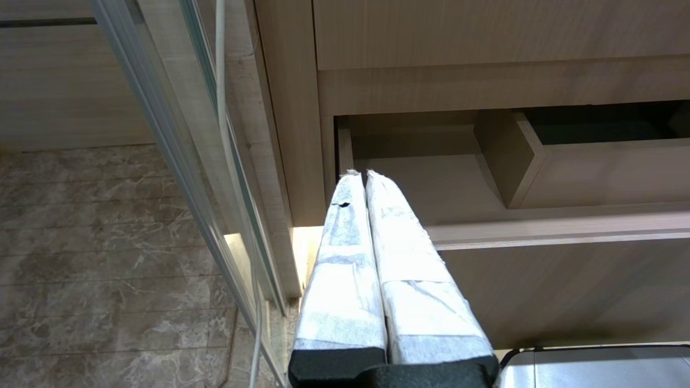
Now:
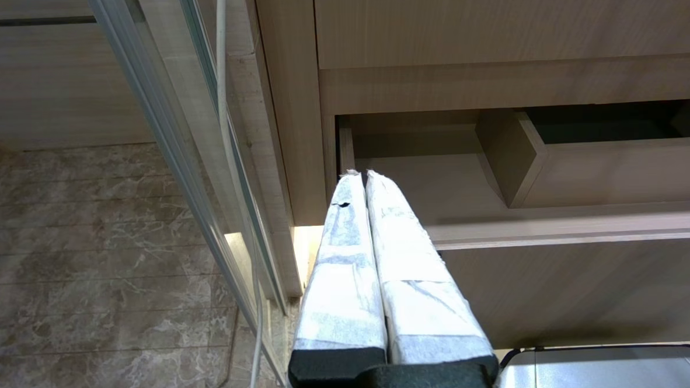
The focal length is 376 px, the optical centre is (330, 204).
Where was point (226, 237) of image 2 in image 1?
[226, 238]
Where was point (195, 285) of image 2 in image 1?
[194, 286]
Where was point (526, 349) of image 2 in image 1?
[526, 349]
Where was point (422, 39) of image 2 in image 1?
[421, 41]
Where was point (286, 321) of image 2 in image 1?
[285, 322]
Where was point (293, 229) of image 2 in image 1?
[292, 229]
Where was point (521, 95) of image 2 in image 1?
[518, 96]
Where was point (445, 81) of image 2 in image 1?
[443, 82]
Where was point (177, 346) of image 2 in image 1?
[176, 347]
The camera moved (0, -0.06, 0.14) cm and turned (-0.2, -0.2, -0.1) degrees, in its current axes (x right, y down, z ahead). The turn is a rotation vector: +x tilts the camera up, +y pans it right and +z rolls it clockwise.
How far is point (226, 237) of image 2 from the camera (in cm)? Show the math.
Same point in image 1: (226, 238)
Lens distortion: small
Without the rotation = (226, 238) rotated by (0.2, 0.2, 0.1) degrees = (227, 236)
Disparity in x = 227 - 226 = 1 px, too small to triangulate
Estimated depth ≈ 34.6 cm
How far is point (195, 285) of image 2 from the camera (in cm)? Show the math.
Same point in image 1: (194, 286)
Lens distortion: small
Without the rotation = (194, 286) rotated by (0.2, 0.2, 0.1) degrees = (195, 284)
Disparity in y = 284 - 285 = -1 px, too small to triangulate
Estimated depth ≈ 78.3 cm
